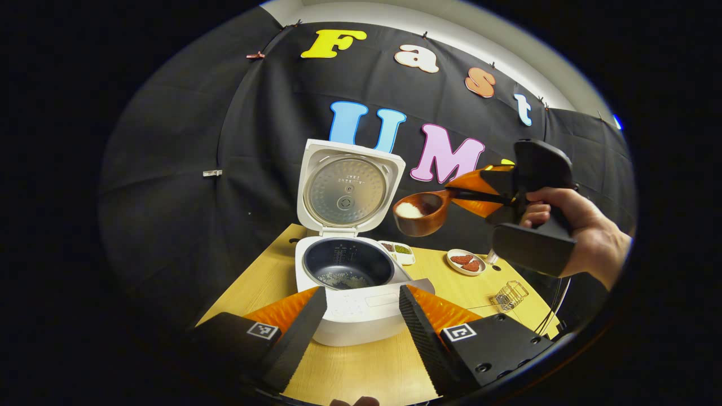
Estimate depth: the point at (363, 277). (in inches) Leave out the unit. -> 18.3
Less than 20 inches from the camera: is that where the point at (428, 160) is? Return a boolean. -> false
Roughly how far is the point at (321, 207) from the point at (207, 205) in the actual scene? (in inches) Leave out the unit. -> 26.2
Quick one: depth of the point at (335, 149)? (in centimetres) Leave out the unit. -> 34.7
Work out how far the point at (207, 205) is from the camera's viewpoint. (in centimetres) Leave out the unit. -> 62.8
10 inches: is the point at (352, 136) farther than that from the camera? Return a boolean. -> true
